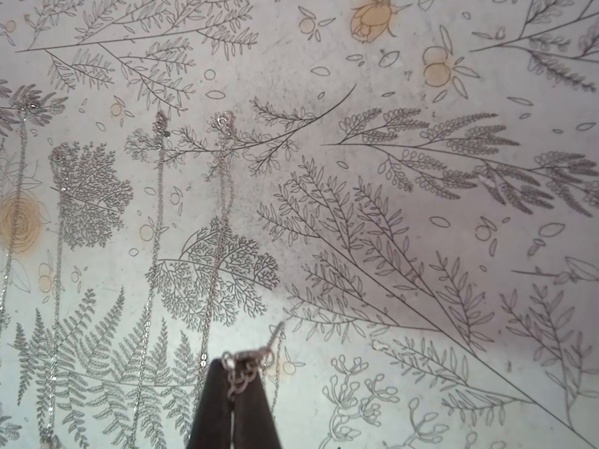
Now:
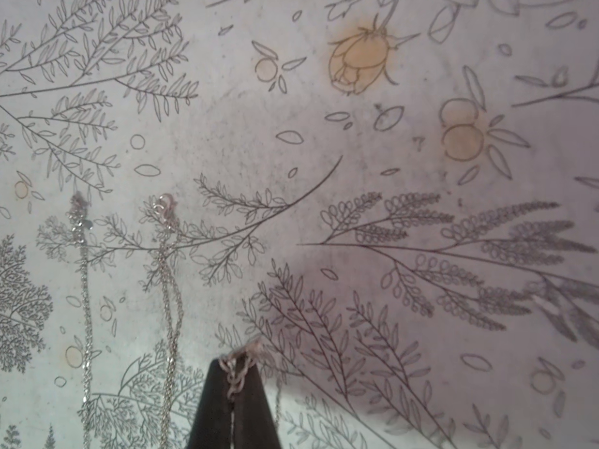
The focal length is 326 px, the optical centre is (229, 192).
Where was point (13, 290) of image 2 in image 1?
[102, 184]
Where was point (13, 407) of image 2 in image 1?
[92, 274]
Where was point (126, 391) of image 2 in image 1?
[185, 256]
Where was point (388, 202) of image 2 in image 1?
[386, 114]
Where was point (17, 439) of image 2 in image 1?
[93, 299]
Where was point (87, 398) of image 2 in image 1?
[154, 264]
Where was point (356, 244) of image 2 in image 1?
[362, 144]
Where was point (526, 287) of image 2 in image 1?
[474, 169]
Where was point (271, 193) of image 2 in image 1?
[305, 109]
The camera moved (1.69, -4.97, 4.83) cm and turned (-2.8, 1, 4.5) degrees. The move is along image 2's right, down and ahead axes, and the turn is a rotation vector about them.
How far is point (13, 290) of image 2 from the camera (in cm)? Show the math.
In image 1: (102, 184)
Lens distortion: small, but non-square pixels can throw off triangulation
Estimated depth ≈ 14.9 cm
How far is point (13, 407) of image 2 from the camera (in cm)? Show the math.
In image 1: (92, 274)
Lens distortion: small, but non-square pixels can throw off triangulation
Estimated depth ≈ 15.1 cm
